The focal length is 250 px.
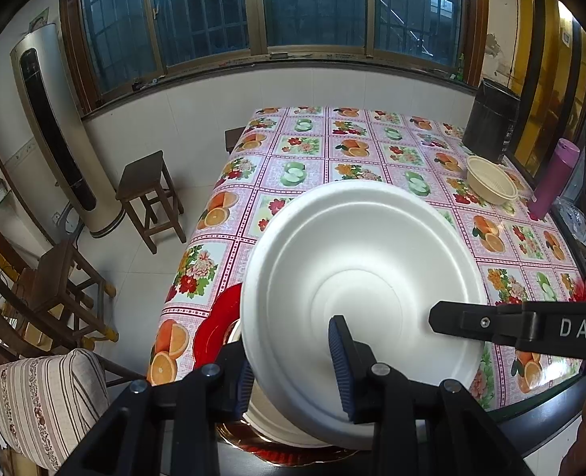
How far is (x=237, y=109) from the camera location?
4.240ft

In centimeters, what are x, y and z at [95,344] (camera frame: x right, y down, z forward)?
(-109.7, 55.7, 93.3)

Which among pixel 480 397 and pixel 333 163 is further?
pixel 333 163

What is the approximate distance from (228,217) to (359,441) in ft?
1.140

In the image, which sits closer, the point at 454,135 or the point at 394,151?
the point at 394,151

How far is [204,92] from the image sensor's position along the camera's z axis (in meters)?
1.198

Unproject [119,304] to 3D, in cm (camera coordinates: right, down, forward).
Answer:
(-99.3, 35.6, 110.9)

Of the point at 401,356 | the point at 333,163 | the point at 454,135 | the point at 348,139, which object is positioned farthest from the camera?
the point at 454,135

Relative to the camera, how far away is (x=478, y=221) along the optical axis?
366 millimetres

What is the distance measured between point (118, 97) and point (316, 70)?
1304 millimetres

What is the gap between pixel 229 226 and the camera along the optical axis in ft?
1.187

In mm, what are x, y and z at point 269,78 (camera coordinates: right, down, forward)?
(-129, -889, 1156)

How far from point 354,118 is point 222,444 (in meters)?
0.782

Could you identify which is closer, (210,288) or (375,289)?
(375,289)

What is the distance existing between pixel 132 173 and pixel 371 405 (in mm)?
1457

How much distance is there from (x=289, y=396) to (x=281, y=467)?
0.172 metres

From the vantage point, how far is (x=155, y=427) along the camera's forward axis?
5.2 cm

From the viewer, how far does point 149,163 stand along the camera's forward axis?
1.168 metres

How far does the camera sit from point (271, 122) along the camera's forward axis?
635 mm

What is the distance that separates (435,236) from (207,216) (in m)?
0.347

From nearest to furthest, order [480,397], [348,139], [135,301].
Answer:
[480,397], [348,139], [135,301]

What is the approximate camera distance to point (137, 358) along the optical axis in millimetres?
913

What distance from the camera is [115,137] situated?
1.339 metres
